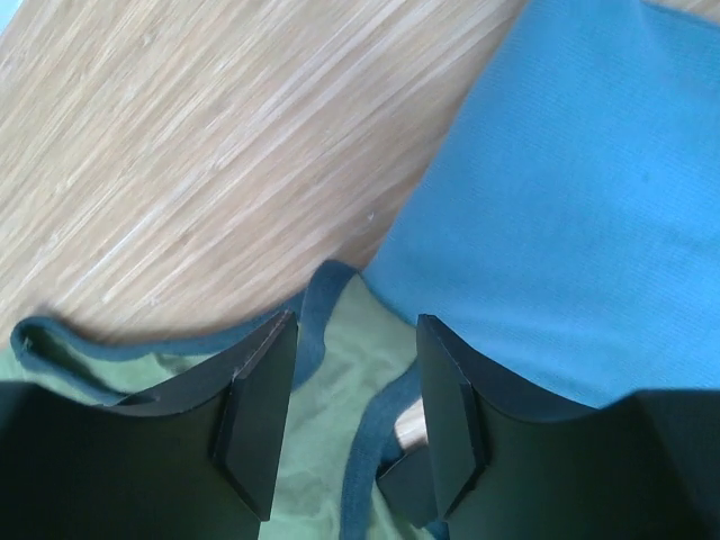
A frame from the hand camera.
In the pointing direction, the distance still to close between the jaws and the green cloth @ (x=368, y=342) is 1.4 in.
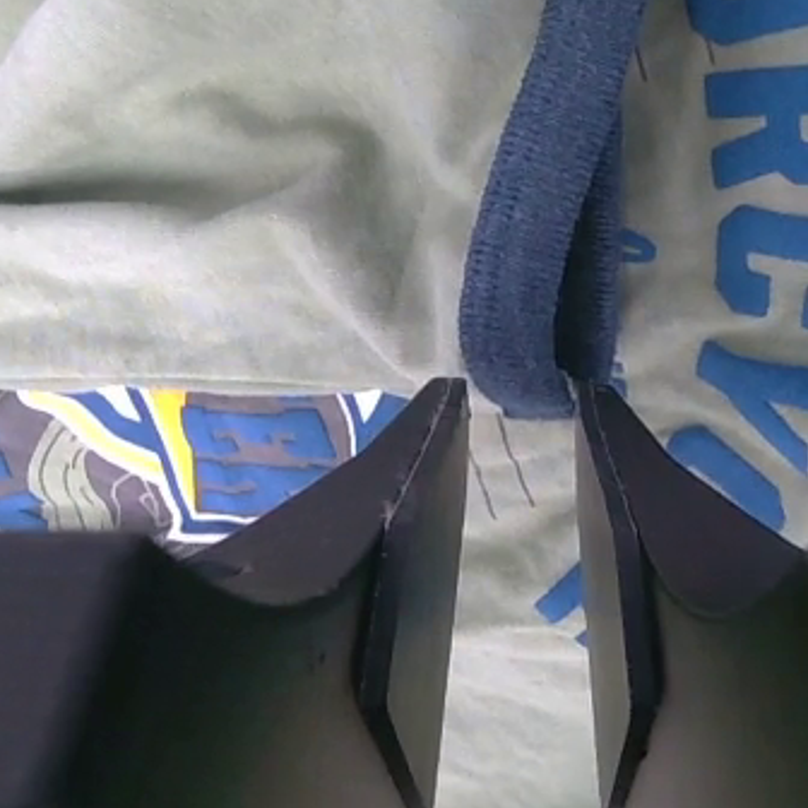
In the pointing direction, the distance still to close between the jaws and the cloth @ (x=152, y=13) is 2.8 in.
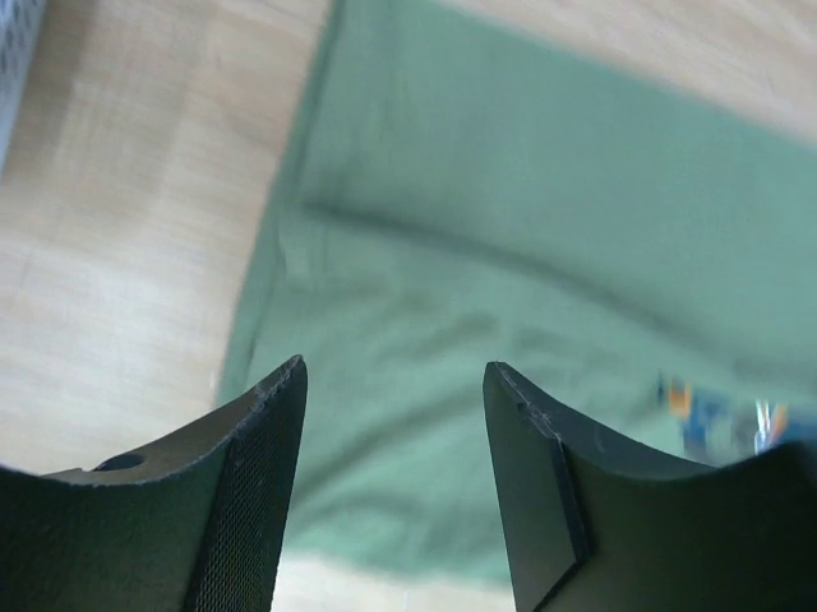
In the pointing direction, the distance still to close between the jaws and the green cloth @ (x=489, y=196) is 5.3 in.
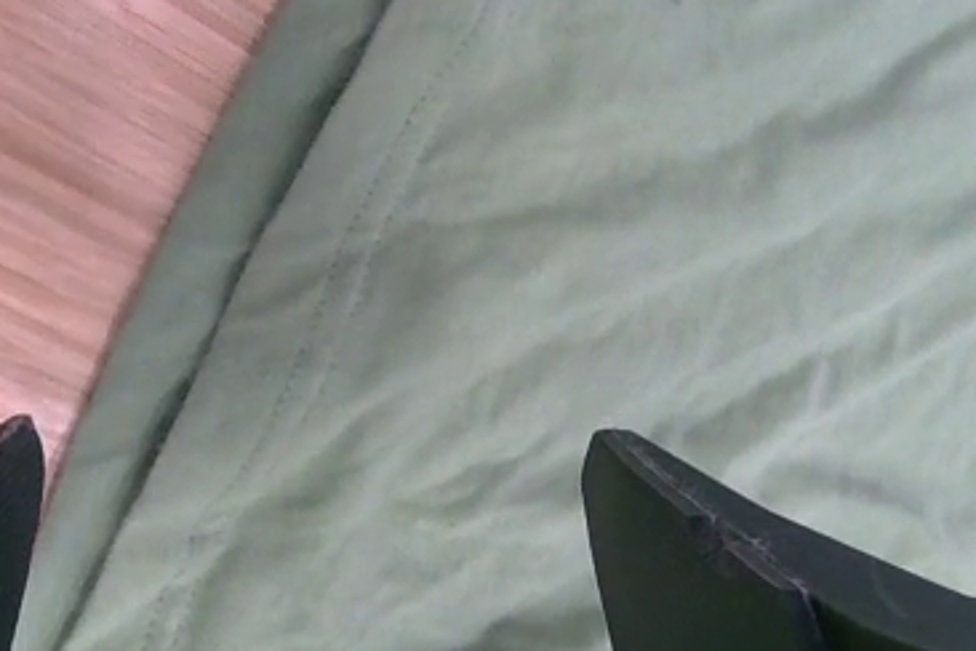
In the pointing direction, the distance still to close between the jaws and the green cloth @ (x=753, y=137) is 3.4 in.
